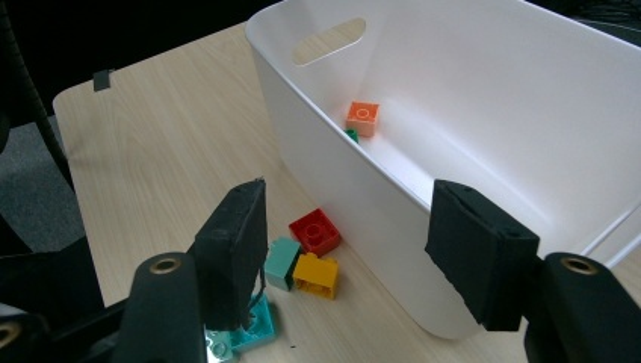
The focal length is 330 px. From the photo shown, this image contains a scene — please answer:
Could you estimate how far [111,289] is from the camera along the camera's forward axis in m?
0.278

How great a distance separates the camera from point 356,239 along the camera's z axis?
249 mm

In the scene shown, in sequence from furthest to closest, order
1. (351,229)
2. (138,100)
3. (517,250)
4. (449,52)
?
(138,100)
(449,52)
(351,229)
(517,250)

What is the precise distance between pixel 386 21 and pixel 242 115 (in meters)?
0.193

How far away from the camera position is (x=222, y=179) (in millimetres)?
343

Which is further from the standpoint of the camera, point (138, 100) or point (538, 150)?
point (138, 100)

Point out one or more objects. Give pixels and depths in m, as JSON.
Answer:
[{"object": "orange brick", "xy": [363, 118], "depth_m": 0.345}]

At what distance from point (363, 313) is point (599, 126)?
0.216 m

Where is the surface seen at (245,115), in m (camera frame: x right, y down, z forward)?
(-0.090, -0.079, 0.399)

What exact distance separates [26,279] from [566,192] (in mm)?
537

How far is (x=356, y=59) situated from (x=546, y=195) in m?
0.216

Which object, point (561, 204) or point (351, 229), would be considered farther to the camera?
point (561, 204)

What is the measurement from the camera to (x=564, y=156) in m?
0.256

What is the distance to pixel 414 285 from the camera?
199 mm

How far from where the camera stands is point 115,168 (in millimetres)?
360

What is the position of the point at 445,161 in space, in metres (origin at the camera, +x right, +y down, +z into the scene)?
(0.127, -0.020, 0.332)

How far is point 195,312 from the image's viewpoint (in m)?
0.053

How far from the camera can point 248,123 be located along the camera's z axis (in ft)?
1.285
